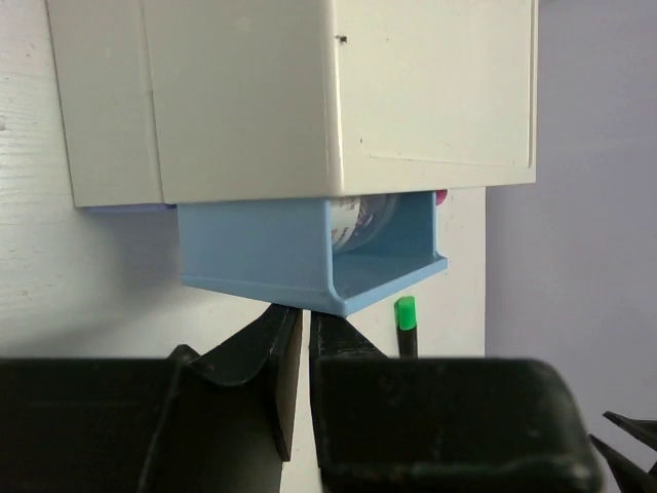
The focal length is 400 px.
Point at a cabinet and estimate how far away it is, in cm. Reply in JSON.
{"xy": [299, 92], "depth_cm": 9.9}
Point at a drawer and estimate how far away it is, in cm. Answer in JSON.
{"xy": [299, 258], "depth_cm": 11.1}
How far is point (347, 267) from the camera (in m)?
0.151
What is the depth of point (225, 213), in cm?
12.6
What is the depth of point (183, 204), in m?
0.139
